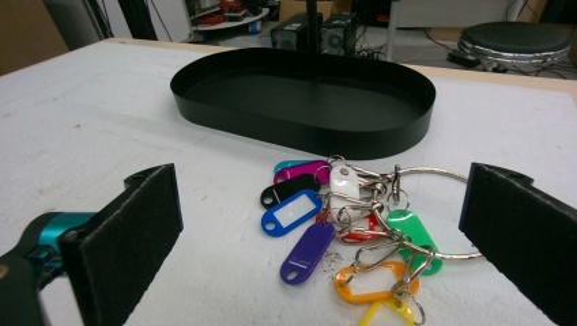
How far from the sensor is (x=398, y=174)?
23.0cm

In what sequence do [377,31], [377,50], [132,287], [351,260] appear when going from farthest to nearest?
1. [377,31]
2. [377,50]
3. [351,260]
4. [132,287]

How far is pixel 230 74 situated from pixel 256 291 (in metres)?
0.320

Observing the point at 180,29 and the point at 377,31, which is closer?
the point at 180,29

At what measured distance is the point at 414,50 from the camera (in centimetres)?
214.3

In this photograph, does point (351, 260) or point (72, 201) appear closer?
point (351, 260)

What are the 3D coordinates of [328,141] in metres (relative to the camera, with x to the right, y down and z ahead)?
(0.035, -0.018, 0.253)

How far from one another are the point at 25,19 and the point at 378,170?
6.932 feet

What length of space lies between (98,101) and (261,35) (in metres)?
2.356

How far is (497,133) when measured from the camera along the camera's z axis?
27.0 cm

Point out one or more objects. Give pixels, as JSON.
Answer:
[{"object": "large steel ring", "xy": [429, 209]}]

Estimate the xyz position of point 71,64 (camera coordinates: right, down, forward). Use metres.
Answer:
(-0.388, -0.176, 0.526)

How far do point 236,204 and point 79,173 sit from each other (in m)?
0.161

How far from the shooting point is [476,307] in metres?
0.155

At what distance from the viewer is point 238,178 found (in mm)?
251

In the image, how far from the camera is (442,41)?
2246 millimetres

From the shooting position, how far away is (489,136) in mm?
267

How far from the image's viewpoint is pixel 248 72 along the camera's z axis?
0.415 meters
